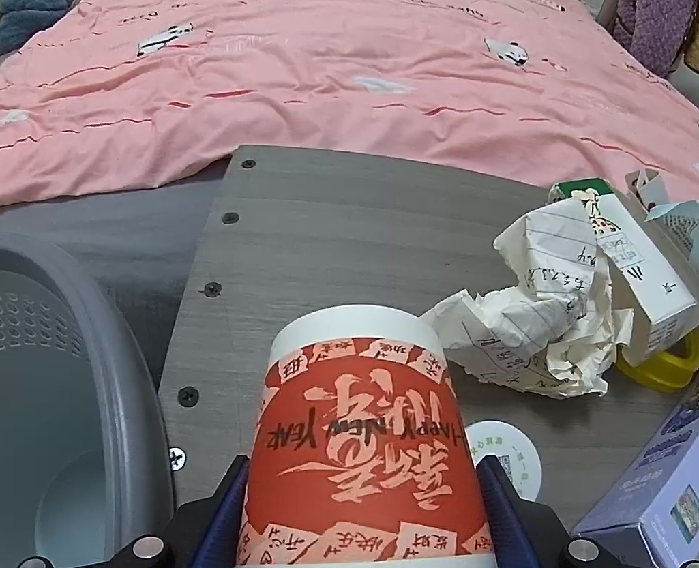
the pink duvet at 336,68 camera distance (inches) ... 19.6
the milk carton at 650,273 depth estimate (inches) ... 5.8
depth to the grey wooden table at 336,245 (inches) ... 7.6
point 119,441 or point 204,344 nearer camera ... point 119,441
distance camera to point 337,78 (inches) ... 18.8
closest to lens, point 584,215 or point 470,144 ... point 584,215
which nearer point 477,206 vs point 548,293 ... point 548,293
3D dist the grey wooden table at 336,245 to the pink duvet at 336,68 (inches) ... 15.9
